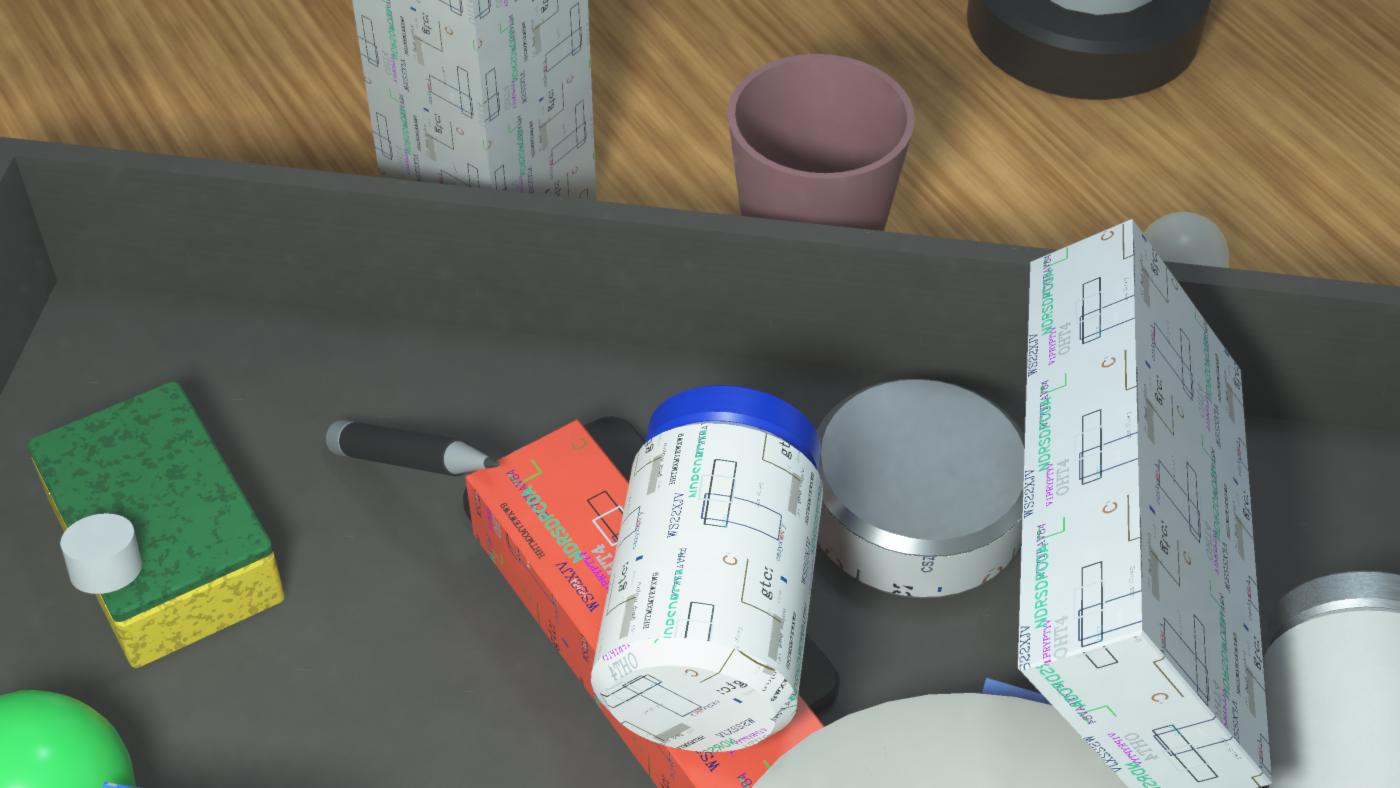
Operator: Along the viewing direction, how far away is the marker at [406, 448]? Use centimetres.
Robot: The marker at [406, 448] is at a depth of 73.6 centimetres.
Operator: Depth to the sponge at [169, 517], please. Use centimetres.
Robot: The camera is separated from the sponge at [169, 517] by 71.8 centimetres.
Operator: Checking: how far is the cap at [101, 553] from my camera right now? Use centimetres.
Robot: In camera coordinates, the cap at [101, 553] has a depth of 68.3 centimetres.
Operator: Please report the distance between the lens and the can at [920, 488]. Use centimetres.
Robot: The depth of the can at [920, 488] is 73.1 centimetres.
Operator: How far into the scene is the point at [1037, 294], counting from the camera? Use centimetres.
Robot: The point at [1037, 294] appears at a camera distance of 68.3 centimetres.
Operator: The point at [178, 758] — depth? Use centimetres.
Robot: The range from the camera to the point at [178, 758] is 69.4 centimetres.
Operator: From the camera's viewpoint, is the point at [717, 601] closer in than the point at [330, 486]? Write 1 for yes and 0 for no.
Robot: 1
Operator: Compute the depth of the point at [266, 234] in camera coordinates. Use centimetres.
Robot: Looking through the camera, the point at [266, 234] is about 80.4 centimetres away.
